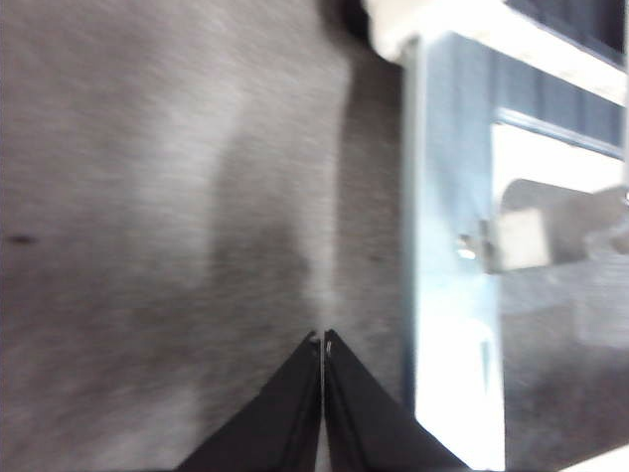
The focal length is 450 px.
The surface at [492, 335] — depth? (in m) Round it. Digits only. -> 0.17
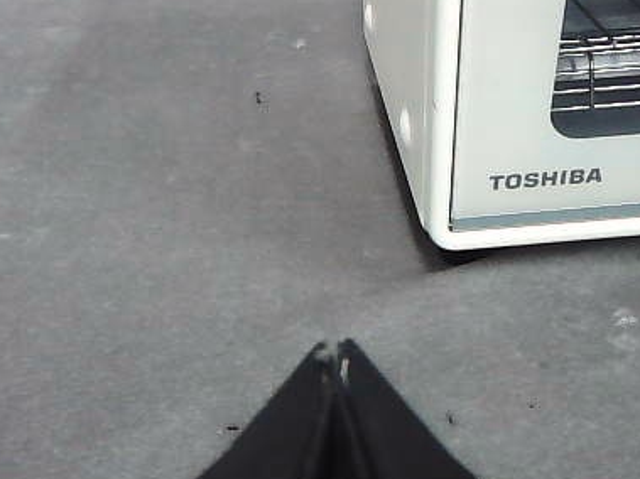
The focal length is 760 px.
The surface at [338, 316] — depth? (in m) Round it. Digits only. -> 0.30
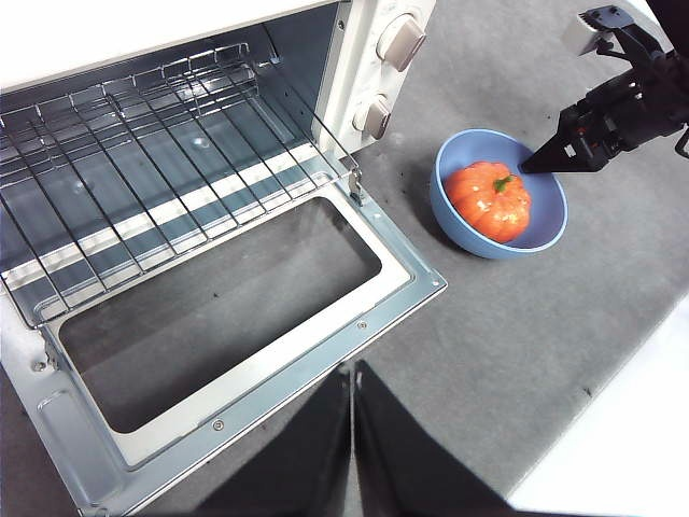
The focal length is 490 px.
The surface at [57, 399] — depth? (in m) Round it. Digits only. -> 0.30
